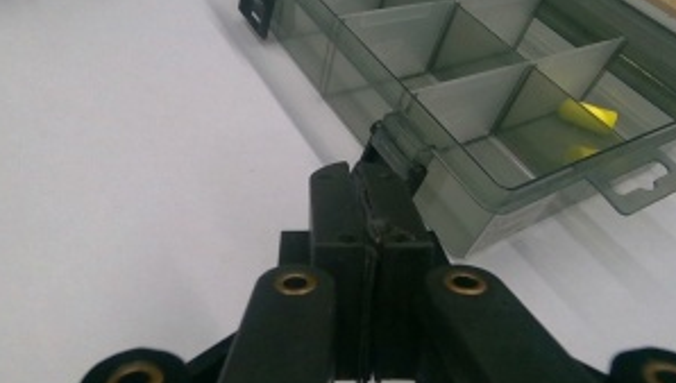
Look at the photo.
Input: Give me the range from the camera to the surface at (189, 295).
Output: I'd say 6.0 inches.
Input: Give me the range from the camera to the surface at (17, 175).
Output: I'd say 6.6 inches.
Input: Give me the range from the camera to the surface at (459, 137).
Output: I'd say 8.4 inches.
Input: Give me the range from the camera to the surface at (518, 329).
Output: I'd say 2.5 inches.
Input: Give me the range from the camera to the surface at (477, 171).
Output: I'd say 6.0 inches.
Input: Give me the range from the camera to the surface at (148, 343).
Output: I'd say 5.5 inches.
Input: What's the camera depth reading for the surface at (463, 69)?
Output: 9.1 inches.
